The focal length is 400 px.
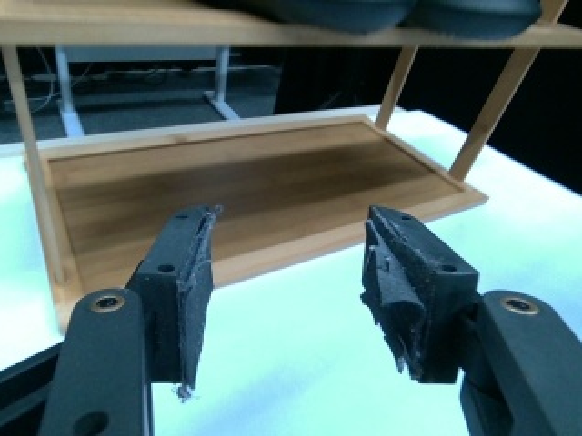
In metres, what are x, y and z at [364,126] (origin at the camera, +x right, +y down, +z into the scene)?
(0.107, -0.135, 0.593)

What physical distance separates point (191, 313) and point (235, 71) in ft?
9.02

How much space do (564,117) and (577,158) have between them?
112mm

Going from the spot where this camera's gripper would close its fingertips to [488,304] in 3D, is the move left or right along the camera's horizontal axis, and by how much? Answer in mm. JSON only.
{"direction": "right", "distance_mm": 34}

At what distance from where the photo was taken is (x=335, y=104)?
1.83 metres

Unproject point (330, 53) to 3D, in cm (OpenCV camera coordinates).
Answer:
(16.2, -70.1, 169.9)

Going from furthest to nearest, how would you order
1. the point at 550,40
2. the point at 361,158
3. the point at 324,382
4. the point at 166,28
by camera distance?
1. the point at 361,158
2. the point at 550,40
3. the point at 324,382
4. the point at 166,28

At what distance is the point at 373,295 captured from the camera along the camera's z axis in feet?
0.31

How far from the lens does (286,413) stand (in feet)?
0.78

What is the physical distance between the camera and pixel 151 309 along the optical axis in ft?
0.24

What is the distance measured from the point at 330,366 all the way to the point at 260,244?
0.12 meters

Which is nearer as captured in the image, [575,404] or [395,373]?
[575,404]

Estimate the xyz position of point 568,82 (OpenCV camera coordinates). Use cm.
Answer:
(69.4, -34.1, 105.1)

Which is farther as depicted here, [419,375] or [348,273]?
[348,273]

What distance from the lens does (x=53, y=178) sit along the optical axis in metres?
0.35

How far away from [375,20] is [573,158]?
3.542ft

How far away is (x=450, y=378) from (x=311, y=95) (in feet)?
5.97

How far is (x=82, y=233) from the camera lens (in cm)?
30.7

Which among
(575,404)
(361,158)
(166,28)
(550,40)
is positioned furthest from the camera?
(361,158)

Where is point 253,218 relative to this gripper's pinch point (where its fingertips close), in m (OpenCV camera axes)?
(-0.035, -0.007, 0.256)

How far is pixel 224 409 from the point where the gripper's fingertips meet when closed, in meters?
0.16

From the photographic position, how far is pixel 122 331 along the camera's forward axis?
0.196 feet

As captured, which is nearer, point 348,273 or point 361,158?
point 348,273

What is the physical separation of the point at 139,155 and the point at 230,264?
18.6 centimetres

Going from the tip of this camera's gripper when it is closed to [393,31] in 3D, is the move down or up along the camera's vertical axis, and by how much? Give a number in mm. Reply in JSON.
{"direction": "up", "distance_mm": 120}

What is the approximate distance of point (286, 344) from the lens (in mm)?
277

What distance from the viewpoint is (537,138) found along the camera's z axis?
111.5cm
